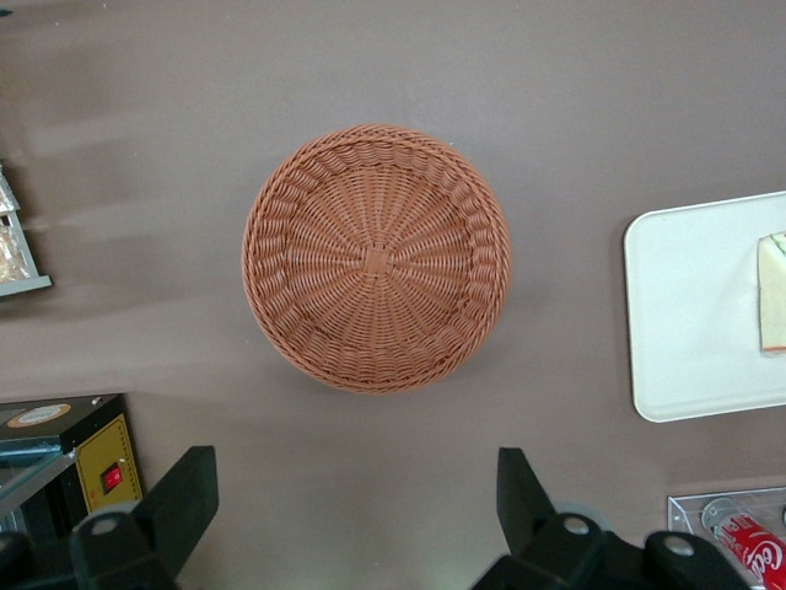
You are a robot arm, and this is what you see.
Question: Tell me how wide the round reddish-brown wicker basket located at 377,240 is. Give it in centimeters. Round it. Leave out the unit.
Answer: 29

